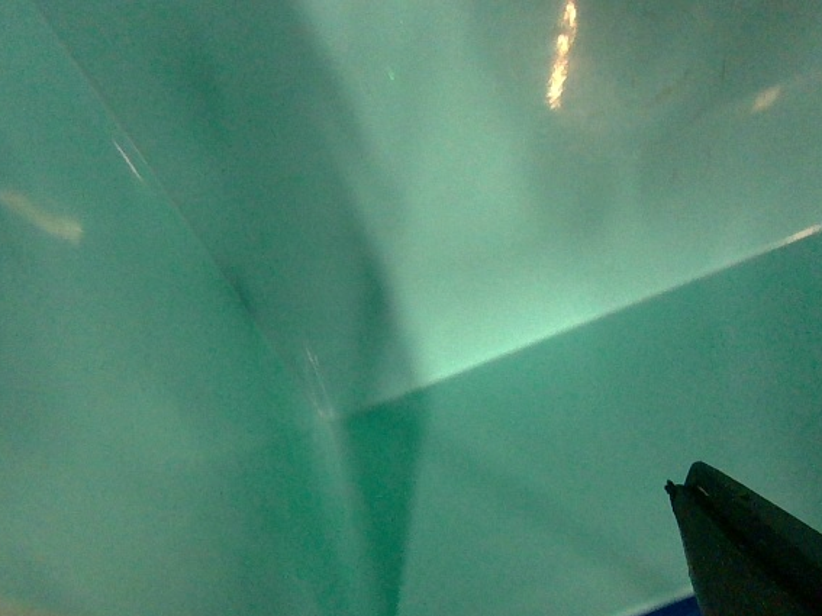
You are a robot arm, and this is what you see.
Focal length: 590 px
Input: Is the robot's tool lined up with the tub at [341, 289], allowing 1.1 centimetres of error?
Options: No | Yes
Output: No
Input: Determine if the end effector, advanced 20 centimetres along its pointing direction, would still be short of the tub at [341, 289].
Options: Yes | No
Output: No
